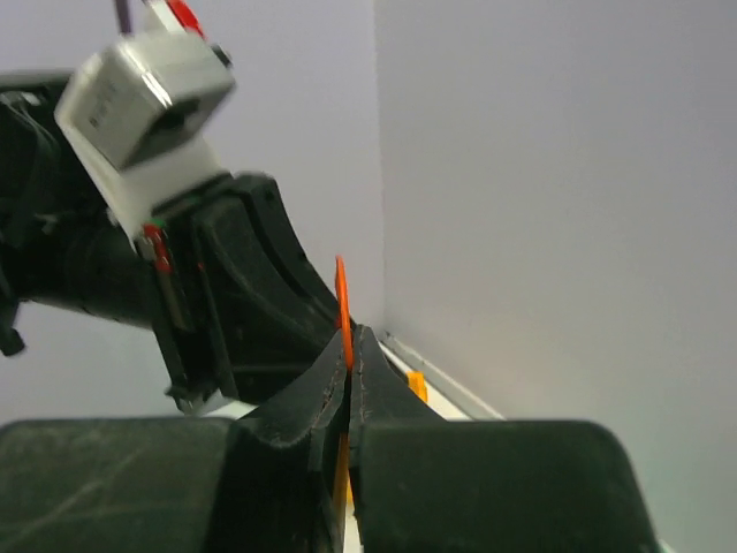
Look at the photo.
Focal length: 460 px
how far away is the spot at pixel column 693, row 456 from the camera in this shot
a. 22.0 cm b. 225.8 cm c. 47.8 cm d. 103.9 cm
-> c.
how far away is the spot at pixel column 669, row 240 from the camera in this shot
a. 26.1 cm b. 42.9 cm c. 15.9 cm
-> b.
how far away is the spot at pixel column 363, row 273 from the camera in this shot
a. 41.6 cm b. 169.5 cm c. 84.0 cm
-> c.
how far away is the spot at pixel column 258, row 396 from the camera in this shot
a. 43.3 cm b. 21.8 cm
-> b.
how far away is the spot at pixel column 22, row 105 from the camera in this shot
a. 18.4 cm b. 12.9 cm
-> a.
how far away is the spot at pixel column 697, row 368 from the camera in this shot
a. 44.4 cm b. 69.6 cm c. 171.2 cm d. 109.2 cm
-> a.
